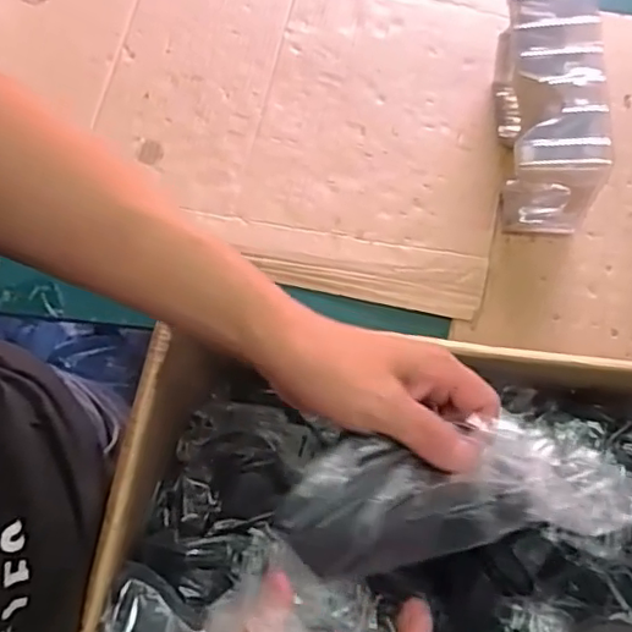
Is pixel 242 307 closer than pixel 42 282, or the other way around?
pixel 242 307

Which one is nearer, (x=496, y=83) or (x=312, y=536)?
(x=312, y=536)

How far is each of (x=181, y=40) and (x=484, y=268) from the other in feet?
1.198

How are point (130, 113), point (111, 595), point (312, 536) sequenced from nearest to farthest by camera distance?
1. point (312, 536)
2. point (111, 595)
3. point (130, 113)

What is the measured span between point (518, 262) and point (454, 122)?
147 mm

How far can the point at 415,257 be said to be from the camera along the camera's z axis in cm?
60.7

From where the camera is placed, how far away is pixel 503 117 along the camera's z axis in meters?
0.623

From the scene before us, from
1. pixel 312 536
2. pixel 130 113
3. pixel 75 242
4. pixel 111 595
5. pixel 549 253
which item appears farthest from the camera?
pixel 130 113

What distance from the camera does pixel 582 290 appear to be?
592 mm

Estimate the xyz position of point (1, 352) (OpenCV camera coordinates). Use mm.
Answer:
(-200, 24, 463)

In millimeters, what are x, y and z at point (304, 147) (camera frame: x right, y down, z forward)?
(-8, -157, 643)

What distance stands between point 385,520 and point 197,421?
280 mm

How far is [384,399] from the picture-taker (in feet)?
1.045

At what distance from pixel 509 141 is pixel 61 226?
1.385 feet

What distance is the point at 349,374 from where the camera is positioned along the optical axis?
1.060 ft

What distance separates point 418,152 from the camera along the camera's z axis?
63.5 centimetres

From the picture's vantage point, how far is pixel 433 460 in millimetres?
323

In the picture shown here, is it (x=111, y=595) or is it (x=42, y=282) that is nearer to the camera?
(x=111, y=595)

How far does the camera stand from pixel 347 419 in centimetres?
32.6

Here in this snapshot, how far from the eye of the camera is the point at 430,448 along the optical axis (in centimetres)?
32.3

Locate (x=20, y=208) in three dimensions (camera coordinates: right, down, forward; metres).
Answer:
(-0.140, -0.051, 0.346)

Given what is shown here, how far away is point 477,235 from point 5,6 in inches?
19.43

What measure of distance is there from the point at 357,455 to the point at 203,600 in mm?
201
